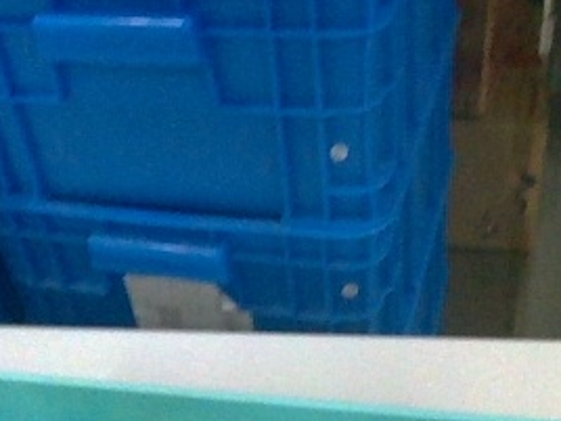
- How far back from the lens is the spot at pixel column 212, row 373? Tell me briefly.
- I'd estimate 0.513 m.
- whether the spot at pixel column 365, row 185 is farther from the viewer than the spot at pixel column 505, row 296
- no
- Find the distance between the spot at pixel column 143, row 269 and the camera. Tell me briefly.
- The spot at pixel column 143, row 269 sits about 0.596 m away.
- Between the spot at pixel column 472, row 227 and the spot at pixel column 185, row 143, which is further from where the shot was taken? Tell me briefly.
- The spot at pixel column 472, row 227, it's more distant.
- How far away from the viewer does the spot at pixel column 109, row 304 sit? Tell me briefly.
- It's about 0.648 m away.
